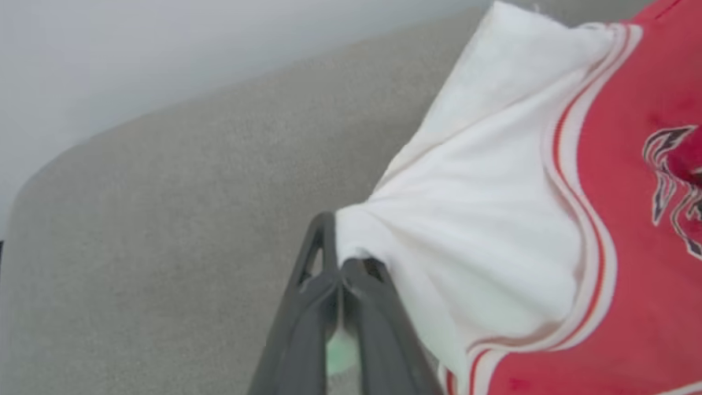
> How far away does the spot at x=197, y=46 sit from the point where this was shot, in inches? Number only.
18.1
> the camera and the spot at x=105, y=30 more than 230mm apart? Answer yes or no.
yes
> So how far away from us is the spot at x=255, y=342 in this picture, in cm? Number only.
26.3
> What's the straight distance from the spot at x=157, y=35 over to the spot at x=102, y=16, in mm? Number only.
57
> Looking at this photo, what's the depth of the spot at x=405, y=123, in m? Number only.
0.323
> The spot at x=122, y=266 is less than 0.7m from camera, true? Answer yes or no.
yes
